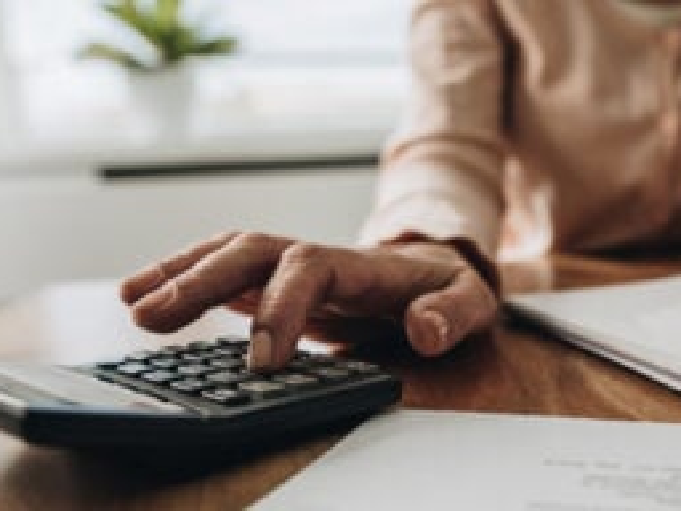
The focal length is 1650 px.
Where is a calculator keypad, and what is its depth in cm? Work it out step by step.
Position in the image: (227, 373)
Opposite edges: (97, 371), (381, 373)
Span in pixels = √((381 − 97)² + (373 − 371)²) = 284 px
Real span ≈ 9.9 cm
Depth = focal length × real span ÷ span in pixels = 1650 × 9.9 ÷ 284 = 57.5 cm
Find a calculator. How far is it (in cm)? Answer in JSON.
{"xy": [155, 397], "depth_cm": 54.2}
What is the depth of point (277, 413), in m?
0.54
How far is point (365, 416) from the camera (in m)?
0.57
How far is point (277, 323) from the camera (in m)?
0.60
